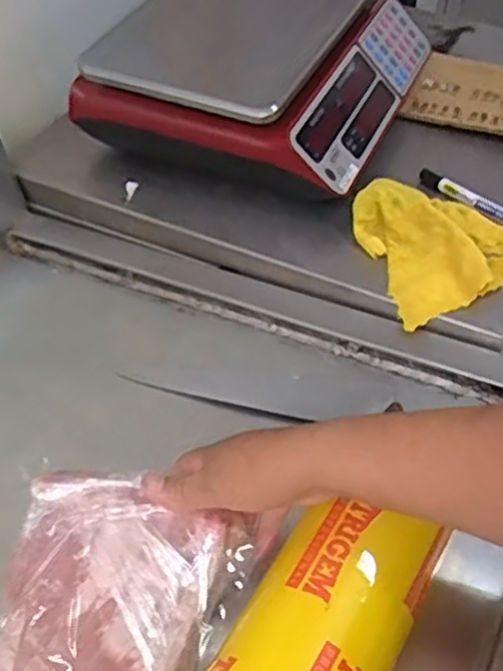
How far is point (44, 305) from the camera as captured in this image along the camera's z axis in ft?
2.502

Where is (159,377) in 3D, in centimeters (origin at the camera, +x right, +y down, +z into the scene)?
(-9.0, 4.5, 68.3)

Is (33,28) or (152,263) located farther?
(33,28)

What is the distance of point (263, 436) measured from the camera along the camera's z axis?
452 mm

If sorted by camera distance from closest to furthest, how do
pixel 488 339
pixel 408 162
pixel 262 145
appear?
pixel 488 339
pixel 262 145
pixel 408 162

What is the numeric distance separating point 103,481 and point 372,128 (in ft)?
1.668

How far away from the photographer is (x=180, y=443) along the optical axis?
0.624 metres

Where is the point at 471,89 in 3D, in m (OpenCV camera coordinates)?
(0.289, -0.316, 0.901)

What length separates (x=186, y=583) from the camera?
45.9cm

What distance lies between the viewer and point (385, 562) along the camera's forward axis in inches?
17.00

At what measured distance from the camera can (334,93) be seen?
0.761 m

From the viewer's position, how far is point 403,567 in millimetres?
434

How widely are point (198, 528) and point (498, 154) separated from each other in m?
0.605

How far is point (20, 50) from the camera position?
874 millimetres

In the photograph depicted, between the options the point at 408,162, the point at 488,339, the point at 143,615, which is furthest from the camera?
the point at 408,162

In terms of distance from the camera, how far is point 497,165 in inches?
32.35

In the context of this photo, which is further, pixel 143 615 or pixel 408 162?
pixel 408 162

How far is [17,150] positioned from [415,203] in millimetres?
499

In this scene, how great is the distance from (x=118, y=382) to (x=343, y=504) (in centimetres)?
30.6

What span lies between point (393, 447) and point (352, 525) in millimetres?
83

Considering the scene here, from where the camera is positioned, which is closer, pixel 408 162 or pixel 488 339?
pixel 488 339

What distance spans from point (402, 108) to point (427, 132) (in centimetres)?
4.5

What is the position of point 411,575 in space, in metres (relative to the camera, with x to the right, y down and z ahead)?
(0.109, 0.163, 0.433)
